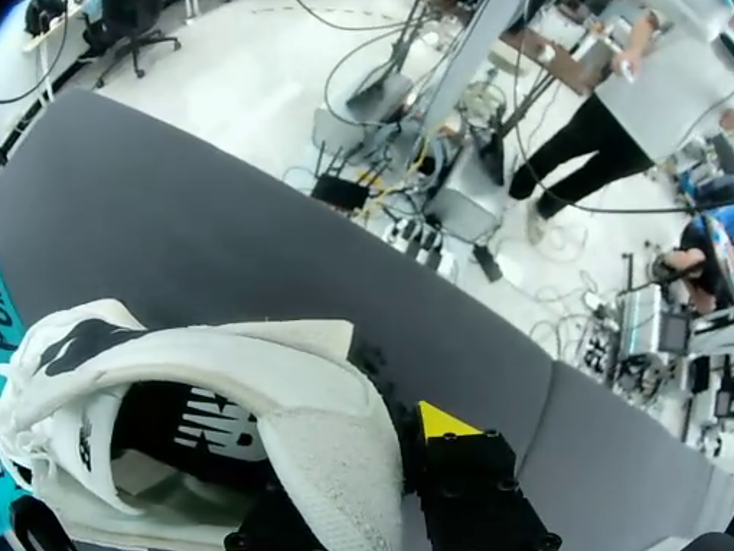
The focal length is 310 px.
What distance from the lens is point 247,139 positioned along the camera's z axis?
1244 millimetres

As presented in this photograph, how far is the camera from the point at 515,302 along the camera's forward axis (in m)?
1.26

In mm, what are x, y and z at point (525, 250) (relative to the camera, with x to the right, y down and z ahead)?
(779, -133, 1357)

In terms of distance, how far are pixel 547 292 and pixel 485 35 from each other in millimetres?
1192

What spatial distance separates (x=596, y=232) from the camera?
1.55 m

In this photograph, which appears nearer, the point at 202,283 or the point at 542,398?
the point at 202,283

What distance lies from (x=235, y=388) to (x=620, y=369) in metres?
1.84

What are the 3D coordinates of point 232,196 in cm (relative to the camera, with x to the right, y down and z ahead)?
(-16.6, -9.7, 34.2)

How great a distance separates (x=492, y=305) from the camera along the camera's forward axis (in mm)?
1232

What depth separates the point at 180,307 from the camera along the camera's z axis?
29.0 centimetres

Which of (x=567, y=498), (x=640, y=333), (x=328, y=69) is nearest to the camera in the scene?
(x=567, y=498)

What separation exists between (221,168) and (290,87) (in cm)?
139.9

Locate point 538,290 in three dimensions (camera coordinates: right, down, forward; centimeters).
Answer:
(82.5, 6.7, 130.3)

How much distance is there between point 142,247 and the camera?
299 mm

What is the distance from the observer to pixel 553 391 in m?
0.34

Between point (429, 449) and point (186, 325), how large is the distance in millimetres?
296

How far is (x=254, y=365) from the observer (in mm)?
83

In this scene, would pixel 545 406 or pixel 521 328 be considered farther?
pixel 521 328

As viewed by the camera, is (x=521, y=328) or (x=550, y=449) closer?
(x=550, y=449)

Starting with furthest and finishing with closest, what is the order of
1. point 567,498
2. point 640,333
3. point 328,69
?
1. point 328,69
2. point 640,333
3. point 567,498

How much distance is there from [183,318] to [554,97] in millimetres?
2924

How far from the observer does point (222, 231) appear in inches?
12.84

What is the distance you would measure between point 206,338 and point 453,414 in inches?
11.83
